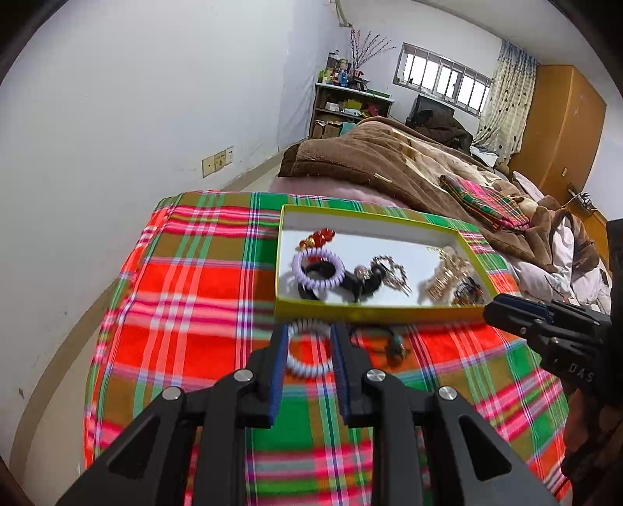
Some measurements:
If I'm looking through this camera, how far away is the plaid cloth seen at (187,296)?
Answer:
21.2 cm
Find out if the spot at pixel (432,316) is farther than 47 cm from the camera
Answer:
nope
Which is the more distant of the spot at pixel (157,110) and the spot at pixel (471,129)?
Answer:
the spot at pixel (471,129)
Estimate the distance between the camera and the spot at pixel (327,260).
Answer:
24.6 cm
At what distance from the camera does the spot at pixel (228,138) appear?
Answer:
105.0 cm
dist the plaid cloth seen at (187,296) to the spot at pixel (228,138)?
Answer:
112.2 cm
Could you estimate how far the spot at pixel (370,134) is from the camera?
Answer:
83.0 cm
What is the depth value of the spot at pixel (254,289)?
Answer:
23.4 cm
